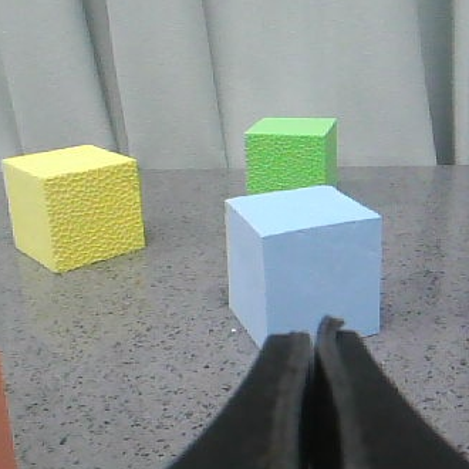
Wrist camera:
Operator: Would the block at (74, 198) make it through a 100mm-wide passage? (yes/no)
Robot: yes
Operator: Which has the larger distance to the camera, the green cube or the block at (74, 198)?
Robot: the green cube
